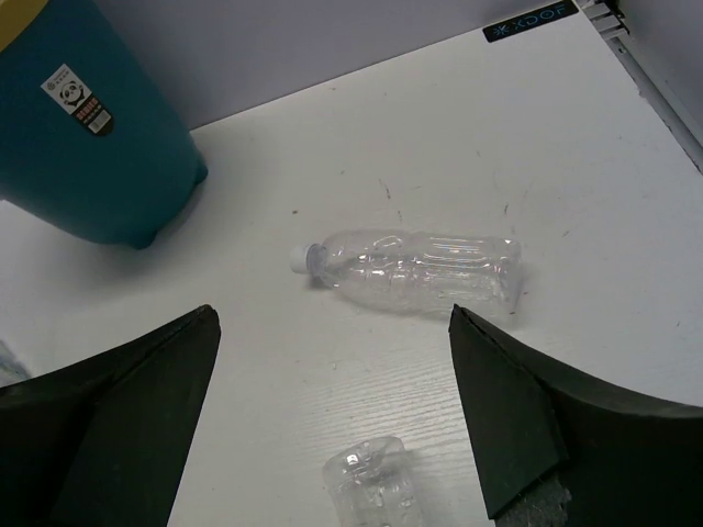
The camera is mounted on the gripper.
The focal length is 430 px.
How broad is the printed label @ [69, 92]? Report lengths in inches.
=> Roughly 1.1 in.
